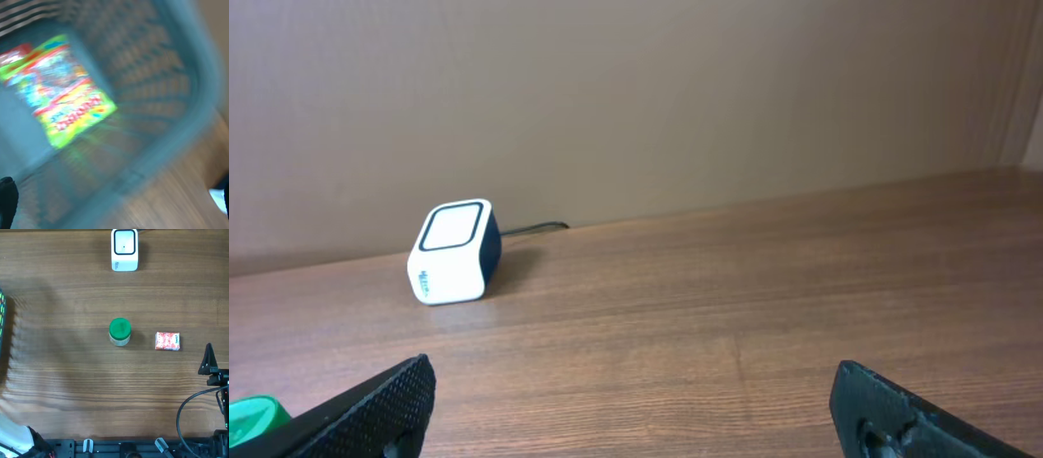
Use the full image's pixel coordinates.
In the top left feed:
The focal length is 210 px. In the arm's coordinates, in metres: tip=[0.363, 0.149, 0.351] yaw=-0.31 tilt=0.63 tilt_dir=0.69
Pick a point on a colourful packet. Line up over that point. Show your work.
Colourful packet: at (68, 89)
Spot straight below the gripper: (60, 141)
Offset right in the image ≈ 0.013 m
Offset up in the image ≈ 0.099 m
Image right, in the arm's axes = (cos(yaw), sin(yaw)) = (cos(-0.31), sin(-0.31)) = (0.952, -0.305)
Image up, in the arm's axes = (-sin(yaw), cos(yaw)) = (0.305, 0.952)
Move = offset right × image right + offset up × image up = 0.013 × (0.952, -0.305) + 0.099 × (0.305, 0.952) = (0.043, 0.090) m
New position = tip + move = (0.363, 0.149) + (0.043, 0.090) = (0.406, 0.239) m
Length of the move = √(0.043² + 0.090²) = 0.100 m
Already lined up (within 0.02 m)? 0.100 ≥ 0.02, so no
